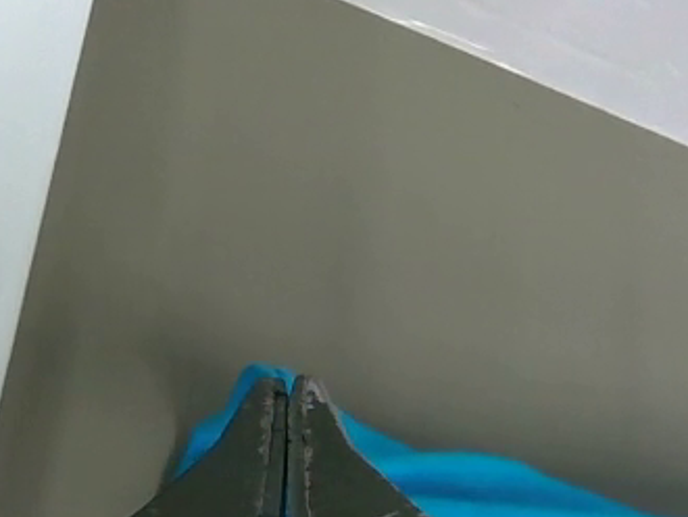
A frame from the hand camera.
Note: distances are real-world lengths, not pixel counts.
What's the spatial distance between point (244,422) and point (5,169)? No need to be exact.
51 millimeters
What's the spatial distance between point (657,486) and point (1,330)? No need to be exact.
258 millimeters
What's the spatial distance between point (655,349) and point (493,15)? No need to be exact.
132 millimeters
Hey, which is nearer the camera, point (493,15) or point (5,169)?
point (5,169)
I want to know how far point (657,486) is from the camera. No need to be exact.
284 millimeters
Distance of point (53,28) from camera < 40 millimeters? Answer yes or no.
no
